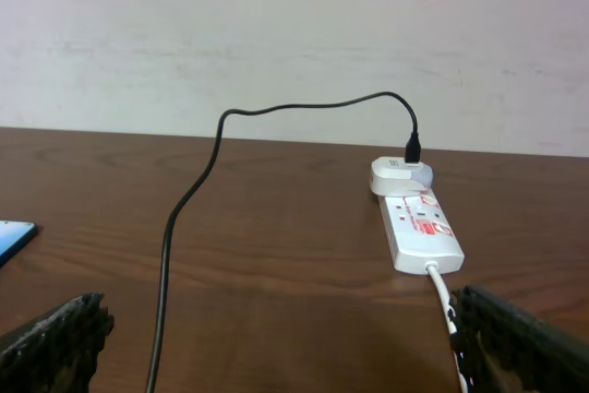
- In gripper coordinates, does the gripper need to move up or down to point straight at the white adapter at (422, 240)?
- Down.
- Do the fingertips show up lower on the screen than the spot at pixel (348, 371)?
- No.
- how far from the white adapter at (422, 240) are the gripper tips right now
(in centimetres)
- Roughly 29.3 cm.
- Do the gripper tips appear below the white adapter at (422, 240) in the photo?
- Yes.
